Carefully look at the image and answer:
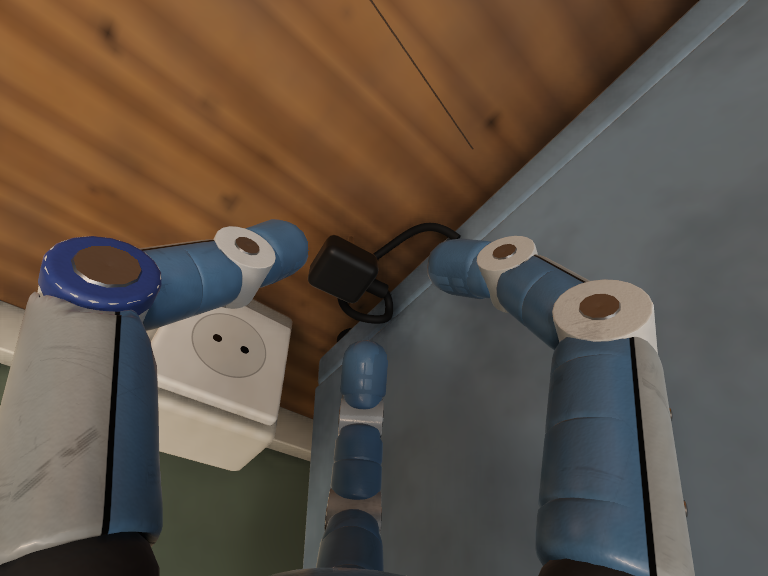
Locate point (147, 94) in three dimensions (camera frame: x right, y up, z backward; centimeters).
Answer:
(-13.4, 11.0, -21.1)

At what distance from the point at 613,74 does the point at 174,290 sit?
269mm

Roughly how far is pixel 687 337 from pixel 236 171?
0.810 feet

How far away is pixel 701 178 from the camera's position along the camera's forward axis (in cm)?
14.5

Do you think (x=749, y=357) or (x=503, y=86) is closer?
(x=749, y=357)

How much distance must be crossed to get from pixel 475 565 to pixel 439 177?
0.215m

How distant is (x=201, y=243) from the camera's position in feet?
0.293

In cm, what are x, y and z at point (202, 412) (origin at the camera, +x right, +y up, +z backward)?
(-10.4, -7.1, -21.2)

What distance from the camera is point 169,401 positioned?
20.4 centimetres

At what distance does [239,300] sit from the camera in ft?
0.330

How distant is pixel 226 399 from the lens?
21.7 cm

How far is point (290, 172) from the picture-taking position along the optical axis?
0.245m

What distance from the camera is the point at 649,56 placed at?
0.200 meters

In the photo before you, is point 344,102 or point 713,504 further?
point 344,102

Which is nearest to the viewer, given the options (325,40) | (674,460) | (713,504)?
(674,460)

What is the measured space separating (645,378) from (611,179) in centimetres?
15.1

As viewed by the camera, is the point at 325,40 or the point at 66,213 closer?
the point at 325,40

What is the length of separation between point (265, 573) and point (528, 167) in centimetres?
37.0

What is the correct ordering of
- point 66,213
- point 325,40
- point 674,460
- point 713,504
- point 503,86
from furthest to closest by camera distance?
point 66,213 → point 503,86 → point 325,40 → point 713,504 → point 674,460

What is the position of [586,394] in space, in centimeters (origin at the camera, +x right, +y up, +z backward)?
(3.3, -1.7, -6.1)

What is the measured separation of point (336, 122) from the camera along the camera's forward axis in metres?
0.229

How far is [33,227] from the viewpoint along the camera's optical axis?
25.2 centimetres

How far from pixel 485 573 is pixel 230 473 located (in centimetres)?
27.8
